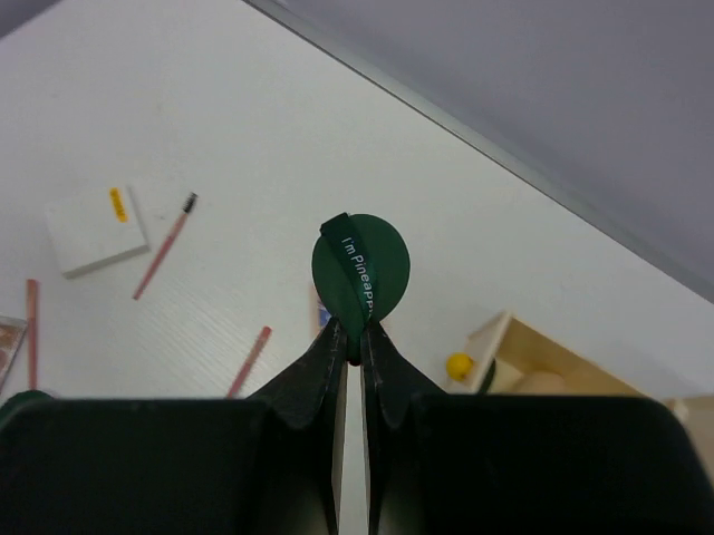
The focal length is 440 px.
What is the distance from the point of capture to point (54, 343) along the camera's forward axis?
37.3 cm

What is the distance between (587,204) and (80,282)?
539mm

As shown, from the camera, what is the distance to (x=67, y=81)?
0.473 metres

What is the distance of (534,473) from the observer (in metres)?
0.030

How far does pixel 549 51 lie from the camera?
1.317 ft

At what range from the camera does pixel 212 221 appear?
17.12 inches

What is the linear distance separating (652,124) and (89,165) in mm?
540

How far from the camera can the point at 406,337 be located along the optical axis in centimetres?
41.7

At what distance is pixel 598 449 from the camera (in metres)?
0.031

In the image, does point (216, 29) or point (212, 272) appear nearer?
point (212, 272)

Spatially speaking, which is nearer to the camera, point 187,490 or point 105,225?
point 187,490

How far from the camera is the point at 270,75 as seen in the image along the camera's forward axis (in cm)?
51.3

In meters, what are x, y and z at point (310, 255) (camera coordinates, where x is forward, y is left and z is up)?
(0.435, 0.042, 0.010)

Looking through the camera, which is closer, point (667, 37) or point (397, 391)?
point (397, 391)

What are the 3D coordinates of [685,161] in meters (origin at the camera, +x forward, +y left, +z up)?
(0.403, -0.309, 0.097)

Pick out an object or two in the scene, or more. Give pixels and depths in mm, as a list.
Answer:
- dark green round disc (360,268): 142 mm
- yellow knob (457,365): 288 mm
- open drawer (524,358): 312 mm

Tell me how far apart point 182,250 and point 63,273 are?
10.3 cm

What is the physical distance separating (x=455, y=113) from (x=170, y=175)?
333mm
